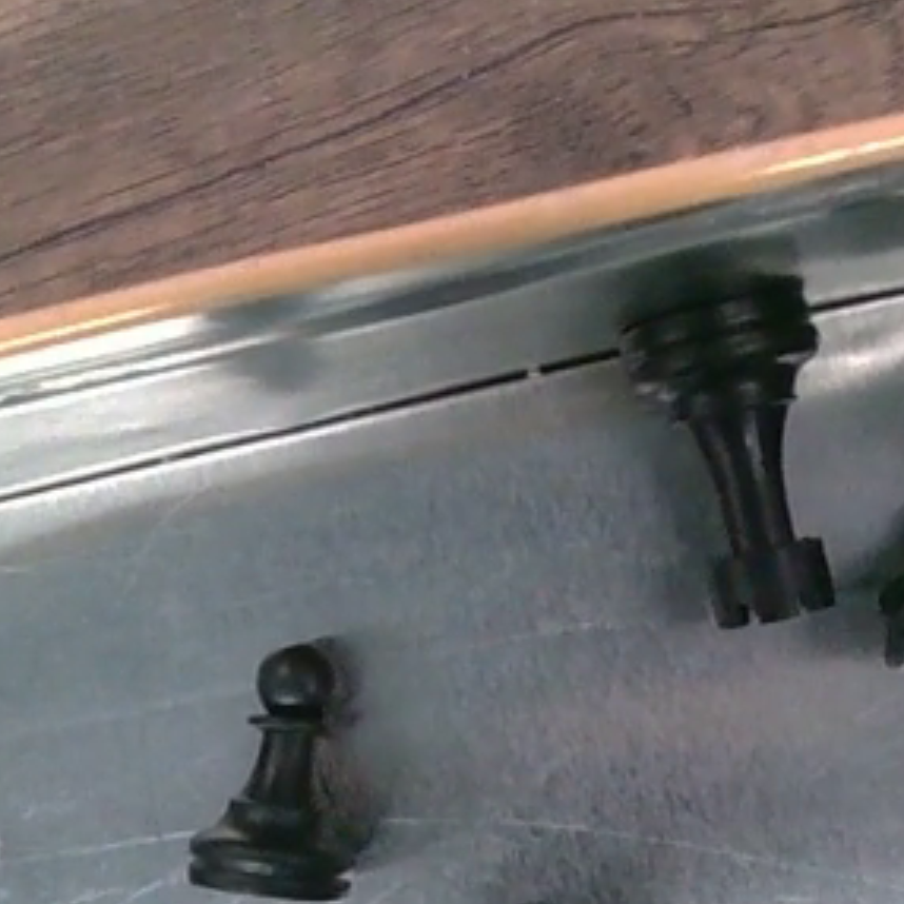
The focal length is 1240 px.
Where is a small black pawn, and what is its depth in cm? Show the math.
Pixel: (267, 848)
Endpoints: (270, 655), (270, 896)
Apparent span = 896 - 655 = 241 px
Physical span ≈ 2.3 cm
Distance = focal length × physical span / apparent span = 1240 × 2.3 / 241 = 11.8 cm
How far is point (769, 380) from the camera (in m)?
0.10
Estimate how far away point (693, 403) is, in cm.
10.6
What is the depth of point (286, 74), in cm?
12.8
